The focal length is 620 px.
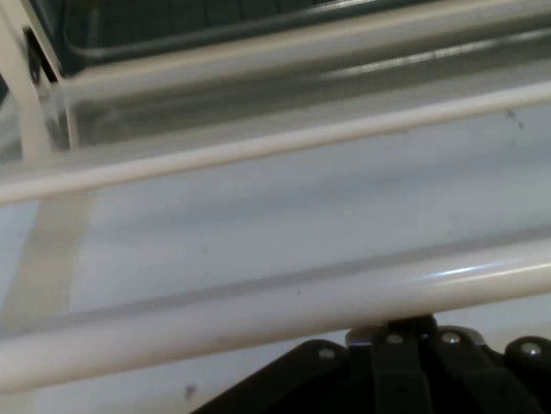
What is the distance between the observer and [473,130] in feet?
1.278

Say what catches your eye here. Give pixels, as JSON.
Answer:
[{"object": "handle", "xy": [266, 306]}]

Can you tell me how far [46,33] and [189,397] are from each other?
0.798ft

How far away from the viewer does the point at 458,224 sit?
34.3cm

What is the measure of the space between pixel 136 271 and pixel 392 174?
0.526ft

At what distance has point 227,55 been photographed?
1.288ft

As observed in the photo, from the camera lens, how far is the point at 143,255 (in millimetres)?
362

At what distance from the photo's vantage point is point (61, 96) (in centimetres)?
39.3

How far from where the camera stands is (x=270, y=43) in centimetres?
39.2

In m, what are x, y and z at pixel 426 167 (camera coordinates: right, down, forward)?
(0.091, -0.024, 0.374)

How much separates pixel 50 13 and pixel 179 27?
8.1cm

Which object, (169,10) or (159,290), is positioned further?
(169,10)

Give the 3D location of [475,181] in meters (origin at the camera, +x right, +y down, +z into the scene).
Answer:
(0.116, -0.015, 0.362)

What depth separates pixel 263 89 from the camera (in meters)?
0.386

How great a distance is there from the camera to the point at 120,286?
350 millimetres

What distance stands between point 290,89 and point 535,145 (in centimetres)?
15.1

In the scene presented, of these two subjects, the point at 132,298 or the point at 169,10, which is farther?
the point at 169,10
